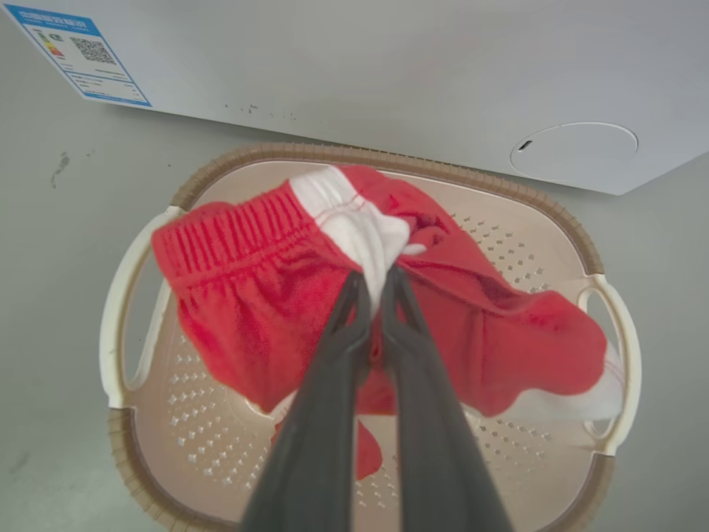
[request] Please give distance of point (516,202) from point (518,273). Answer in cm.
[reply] 7.4cm
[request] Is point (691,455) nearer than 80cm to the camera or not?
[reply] Yes
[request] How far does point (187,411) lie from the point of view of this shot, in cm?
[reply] 25.5cm
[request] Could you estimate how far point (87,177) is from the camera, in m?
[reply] 0.400m
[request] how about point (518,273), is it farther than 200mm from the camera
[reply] Yes
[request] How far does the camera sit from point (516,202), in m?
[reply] 0.261m
